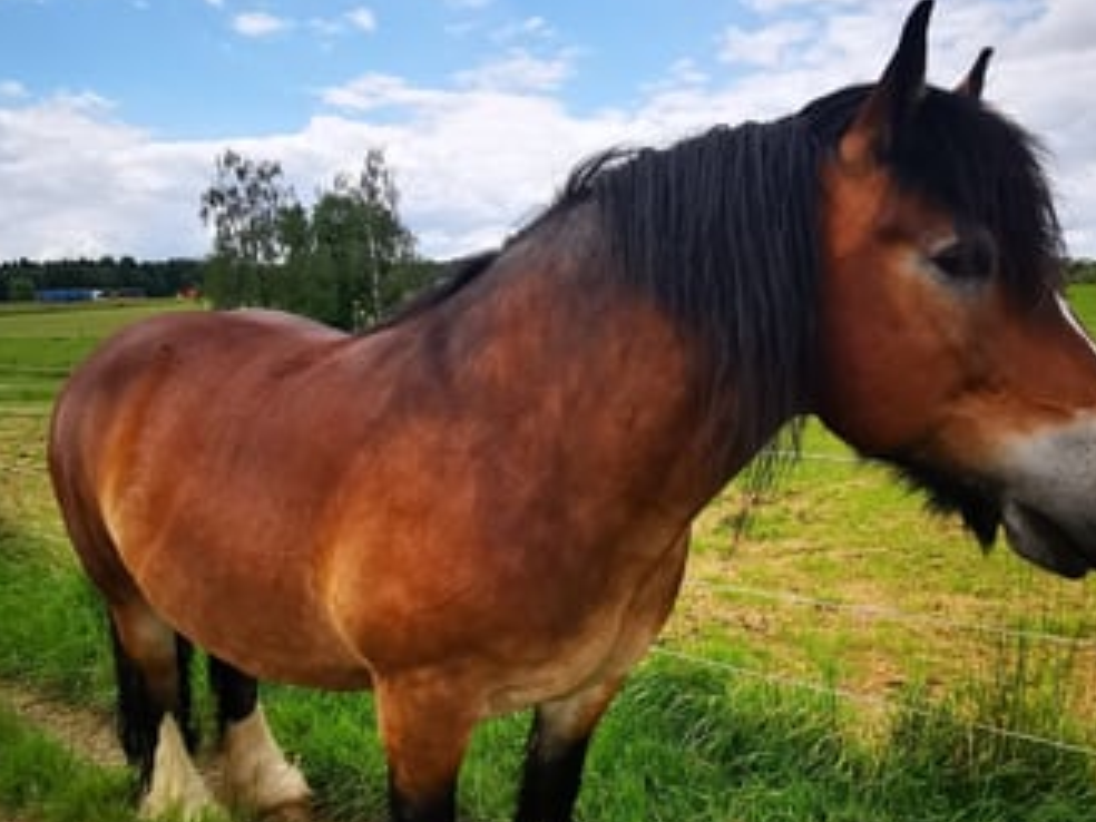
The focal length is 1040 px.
Could you estimate how far the bay horse is from the camera in metres? Leave out the unit. 1.67
